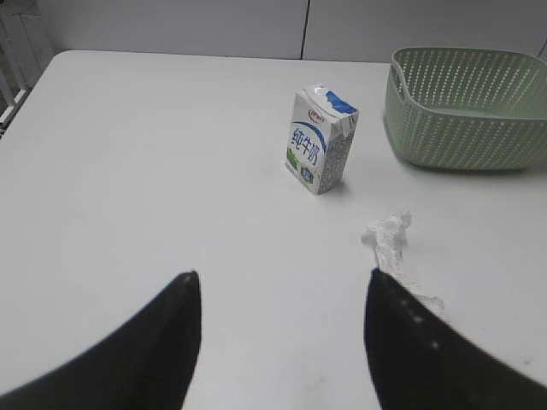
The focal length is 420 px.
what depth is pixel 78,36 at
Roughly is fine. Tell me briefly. Roughly 686 millimetres.
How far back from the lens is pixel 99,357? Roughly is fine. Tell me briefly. Maybe 76 millimetres.
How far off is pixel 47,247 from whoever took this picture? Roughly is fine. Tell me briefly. It's about 406 millimetres away.
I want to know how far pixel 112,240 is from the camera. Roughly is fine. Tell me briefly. The depth is 418 millimetres.
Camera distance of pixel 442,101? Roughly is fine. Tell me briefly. I'd say 618 millimetres.
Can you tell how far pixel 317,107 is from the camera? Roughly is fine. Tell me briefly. That's 429 millimetres.
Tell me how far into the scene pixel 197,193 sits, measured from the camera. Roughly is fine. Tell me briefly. I'd say 474 millimetres.
